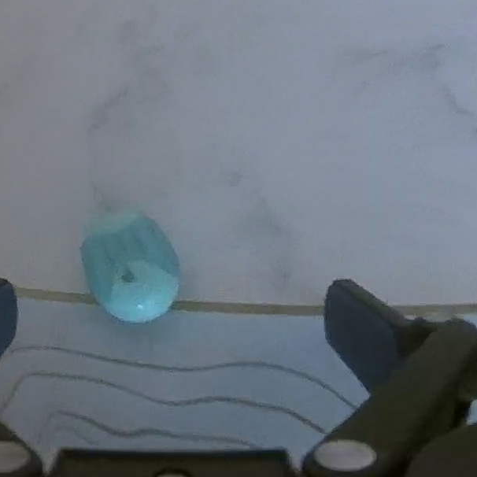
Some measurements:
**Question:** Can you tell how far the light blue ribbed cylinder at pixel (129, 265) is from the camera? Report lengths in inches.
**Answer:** 7.2 inches

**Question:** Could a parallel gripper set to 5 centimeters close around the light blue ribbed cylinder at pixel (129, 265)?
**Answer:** yes

